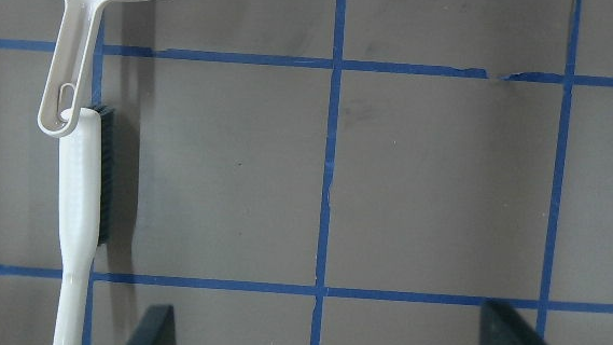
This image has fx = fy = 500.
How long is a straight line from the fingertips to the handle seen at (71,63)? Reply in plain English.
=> From the end effector fingertips to the handle seen at (71,63) it is 361 millimeters.
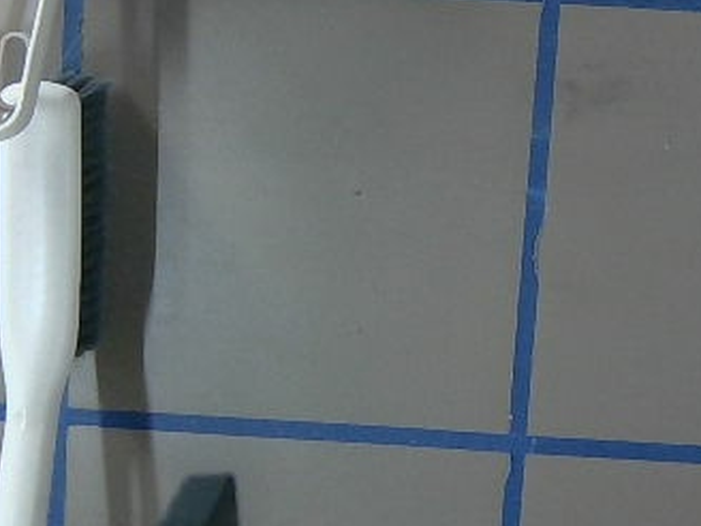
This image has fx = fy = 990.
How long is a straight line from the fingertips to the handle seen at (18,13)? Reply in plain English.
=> From the end effector fingertips to the handle seen at (18,13) it is 359 millimeters.
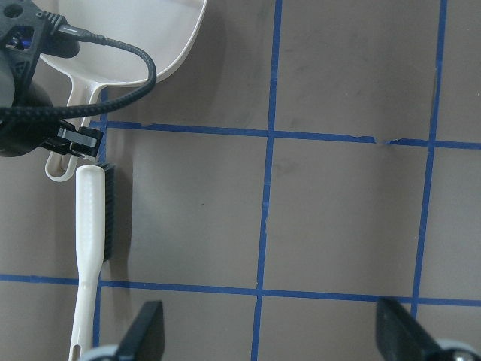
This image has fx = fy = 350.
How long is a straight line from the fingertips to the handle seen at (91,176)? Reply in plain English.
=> From the end effector fingertips to the handle seen at (91,176) it is 370 millimeters.
